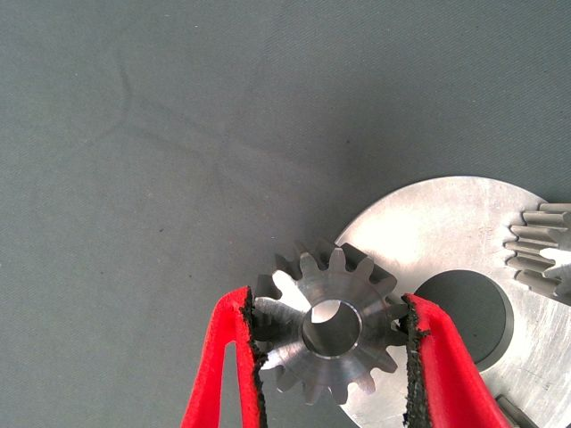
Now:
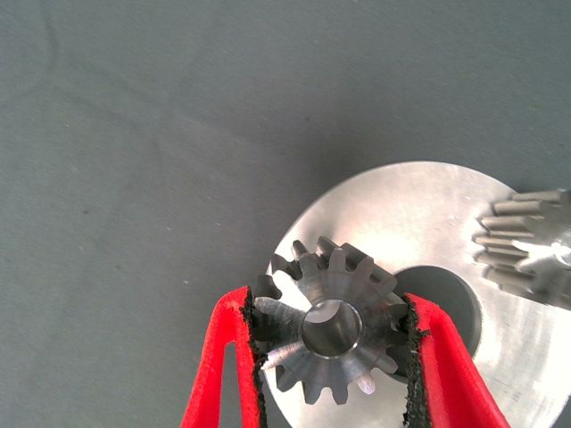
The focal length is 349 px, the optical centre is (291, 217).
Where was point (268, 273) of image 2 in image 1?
hidden
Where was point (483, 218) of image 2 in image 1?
[512, 226]
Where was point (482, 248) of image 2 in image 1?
[512, 253]
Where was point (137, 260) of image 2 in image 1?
[206, 270]
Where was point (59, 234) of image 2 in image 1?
[140, 250]
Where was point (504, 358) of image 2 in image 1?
[534, 351]
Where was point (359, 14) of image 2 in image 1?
[392, 42]
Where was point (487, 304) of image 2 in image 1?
[517, 303]
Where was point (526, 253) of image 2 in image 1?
[551, 261]
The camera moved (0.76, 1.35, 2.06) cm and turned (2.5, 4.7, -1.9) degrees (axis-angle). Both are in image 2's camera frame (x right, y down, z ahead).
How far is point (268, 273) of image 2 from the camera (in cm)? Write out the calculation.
Same point in image 1: hidden, so can't triangulate
Depth by eye ≈ 14.3 cm
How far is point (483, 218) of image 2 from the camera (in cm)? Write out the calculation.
Same point in image 1: (512, 226)
Lens distortion: small
Without the rotation = (512, 226) rotated by (-2.5, -4.7, 1.9) degrees = (474, 247)
Disparity in y = 247 − 218 = 29 px
Pixels from centre = 247 − 217 = 30 px
Depth = (focal length × move down − pixels from centre × move ahead) ÷ disparity = (349 × 1.35 − 30 × 2.06) ÷ 29 = (471.15 − 61.8) ÷ 29 = 409.35 ÷ 29 = 14.1 cm
